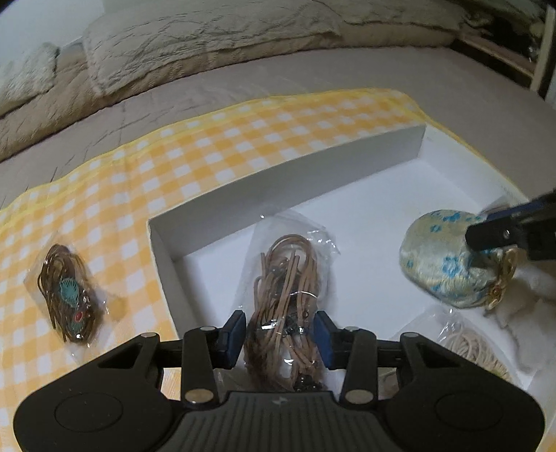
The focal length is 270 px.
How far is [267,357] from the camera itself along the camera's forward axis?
0.140m

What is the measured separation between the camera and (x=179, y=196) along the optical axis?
0.869ft

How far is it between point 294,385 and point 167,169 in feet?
0.874

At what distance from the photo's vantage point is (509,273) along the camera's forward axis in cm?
14.5

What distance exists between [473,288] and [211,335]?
16.9 cm

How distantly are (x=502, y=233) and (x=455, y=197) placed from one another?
17.9cm

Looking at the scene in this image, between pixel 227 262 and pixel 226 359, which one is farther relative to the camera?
pixel 227 262

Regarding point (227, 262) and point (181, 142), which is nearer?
point (227, 262)

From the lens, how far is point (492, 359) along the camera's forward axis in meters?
0.113

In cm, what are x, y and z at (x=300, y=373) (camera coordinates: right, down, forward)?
(1.2, 8.0, 13.2)

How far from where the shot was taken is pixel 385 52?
0.696 metres

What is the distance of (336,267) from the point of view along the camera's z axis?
0.201m

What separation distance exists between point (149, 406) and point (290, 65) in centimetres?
66.8

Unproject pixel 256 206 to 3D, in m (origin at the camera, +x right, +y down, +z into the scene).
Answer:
(-0.018, -0.016, 0.224)

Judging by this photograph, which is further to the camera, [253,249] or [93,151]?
[93,151]

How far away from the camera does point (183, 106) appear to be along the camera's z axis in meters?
0.418

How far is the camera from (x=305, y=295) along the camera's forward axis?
0.162 m
